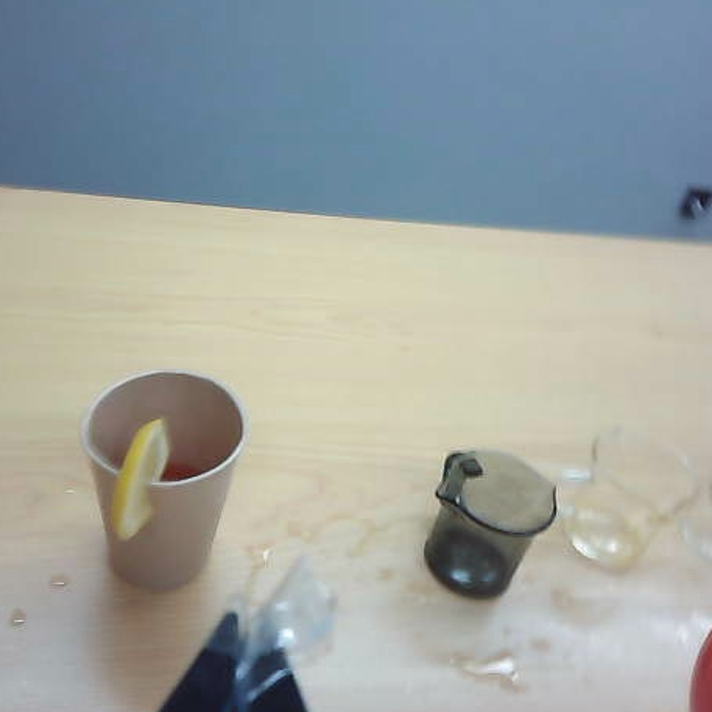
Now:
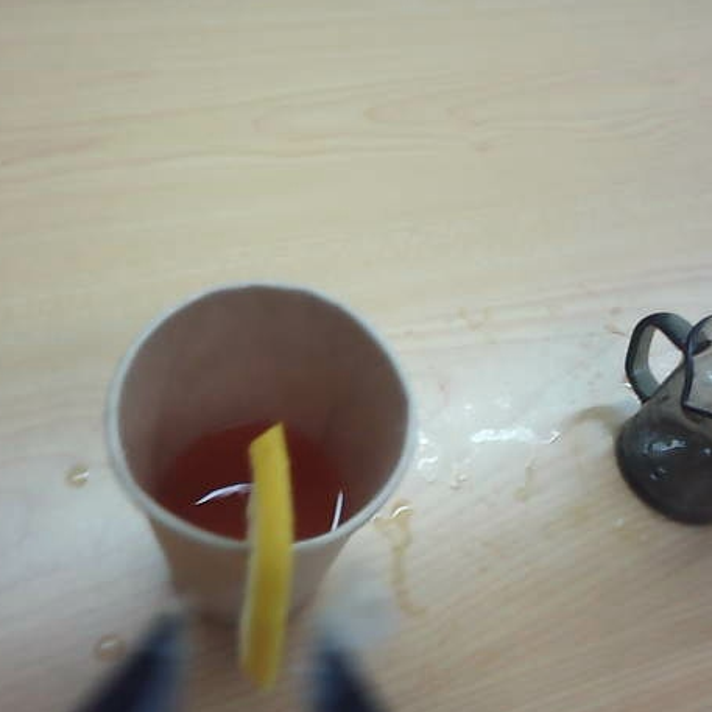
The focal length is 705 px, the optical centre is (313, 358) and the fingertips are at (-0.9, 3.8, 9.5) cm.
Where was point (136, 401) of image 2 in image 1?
[104, 420]
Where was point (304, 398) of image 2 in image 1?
[202, 441]
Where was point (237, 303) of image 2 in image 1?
[173, 381]
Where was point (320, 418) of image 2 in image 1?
[209, 452]
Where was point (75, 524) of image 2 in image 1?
[60, 514]
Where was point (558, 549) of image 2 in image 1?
[364, 589]
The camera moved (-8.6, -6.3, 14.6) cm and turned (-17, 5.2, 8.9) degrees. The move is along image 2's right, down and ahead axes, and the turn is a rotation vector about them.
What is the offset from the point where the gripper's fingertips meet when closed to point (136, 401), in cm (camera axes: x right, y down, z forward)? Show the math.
In image 1: (104, 420)
Lens distortion: small
Without the rotation = (104, 420) rotated by (17, -5.2, -8.9) degrees = (25, 246)
Disparity in y = 246 - 401 = -155 px
Pixels from centre = 246 - 358 = -112 px
Depth = (focal length * move down - pixels from centre * move ahead) / disparity = (705 * (-6.3) - (-112) * 14.6) / (-155) = (-4441.5 - (-1635.2)) / (-155) = -2806.3 / (-155) = 18.1 cm
Right of the camera = (x - centre x) * depth / focal length = (136 - 313) * 18.1 / 705 = -4.5 cm
Down from the camera = (y - centre y) * depth / focal length = (401 - 358) * 18.1 / 705 = 1.1 cm
Offset = (right, down, depth) - fingertips = (-4.5, 1.1, 18.1) - (-0.9, 3.8, 9.5) = (-3.6, -2.7, 8.6) cm
Between the fingers? no
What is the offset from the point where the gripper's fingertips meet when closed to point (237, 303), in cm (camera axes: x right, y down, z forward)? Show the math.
In image 1: (173, 381)
Lens distortion: small
Without the rotation = (173, 381) rotated by (17, -5.2, -8.9) degrees = (88, 194)
Disparity in x = 88 - 237 = -149 px
Pixels from centre = 88 - 313 = -225 px
Depth = (focal length * move right - pixels from centre * move ahead) / disparity = (705 * (-8.6) - (-225) * 14.6) / (-149) = (-6063 - (-3285)) / (-149) = -2778 / (-149) = 18.6 cm
Right of the camera = (x - centre x) * depth / focal length = (237 - 313) * 18.6 / 705 = -2.0 cm
Down from the camera = (y - centre y) * depth / focal length = (303 - 358) * 18.6 / 705 = -1.5 cm
Offset = (right, down, depth) - fingertips = (-2.0, -1.5, 18.6) - (-0.9, 3.8, 9.5) = (-1.1, -5.3, 9.1) cm
Between the fingers? no
